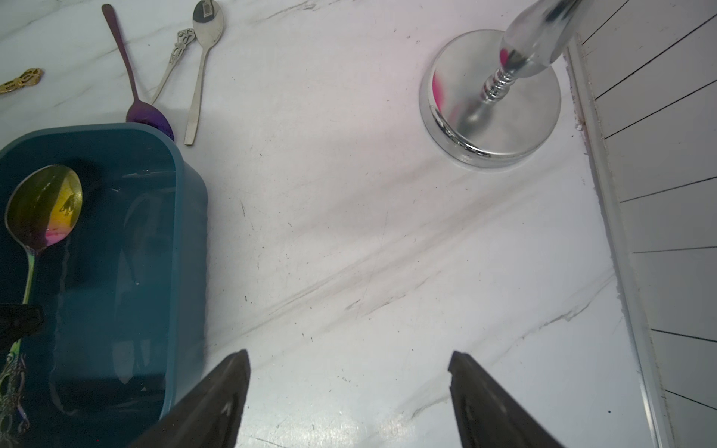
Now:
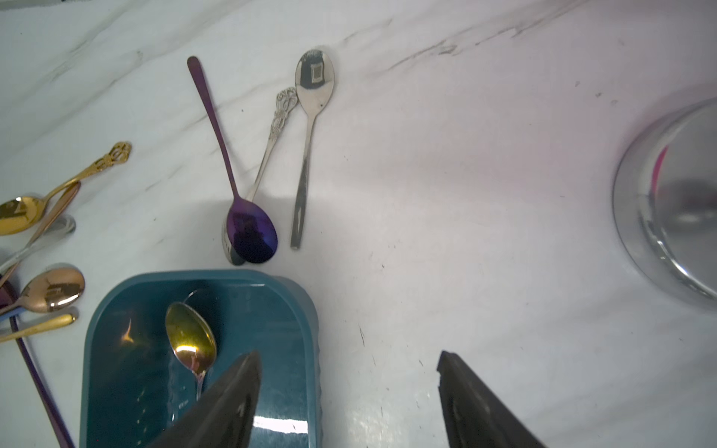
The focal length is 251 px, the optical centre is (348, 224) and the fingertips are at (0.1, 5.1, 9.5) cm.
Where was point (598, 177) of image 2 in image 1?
[410, 88]
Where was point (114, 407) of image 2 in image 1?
out of view
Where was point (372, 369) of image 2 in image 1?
[250, 233]
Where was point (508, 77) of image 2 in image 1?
[351, 25]
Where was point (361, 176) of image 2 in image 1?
[244, 91]
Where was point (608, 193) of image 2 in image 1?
[416, 98]
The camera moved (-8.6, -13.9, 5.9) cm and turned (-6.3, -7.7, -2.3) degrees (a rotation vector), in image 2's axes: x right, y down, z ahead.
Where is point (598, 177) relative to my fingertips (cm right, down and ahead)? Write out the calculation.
In image 1: (410, 88)
Lens distortion: small
With the camera's turn undone = (410, 88) rotated by (6.3, 7.7, 2.3) degrees = (460, 46)
Shift in x = 460 - 598 = -138 px
Pixels from centre = 460 - 348 = 112 px
Depth = (focal length * move right - pixels from centre * move ahead) / shift = (251 * (-8.6) - 112 * 5.9) / (-138) = (-2158.6 - 660.8) / (-138) = -2819.4 / (-138) = 20.4 cm
Right of the camera ~ 20.4 cm
Down from the camera ~ -3.5 cm
From the fingertips = (right, down, depth) - fingertips = (20.4, -3.5, 20.4) - (0.1, 5.1, 9.5) = (20.3, -8.6, 10.9) cm
Would the fingertips close on that exact spot? no
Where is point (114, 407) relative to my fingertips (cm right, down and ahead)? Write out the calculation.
In image 1: out of view, so can't triangulate
Depth by eye ~ 18.6 cm
Right of the camera ~ -17.4 cm
Down from the camera ~ 12.7 cm
From the fingertips = (right, down, depth) - fingertips = (-17.4, 12.7, 18.6) - (0.1, 5.1, 9.5) = (-17.5, 7.6, 9.1) cm
Would the fingertips close on that exact spot? no
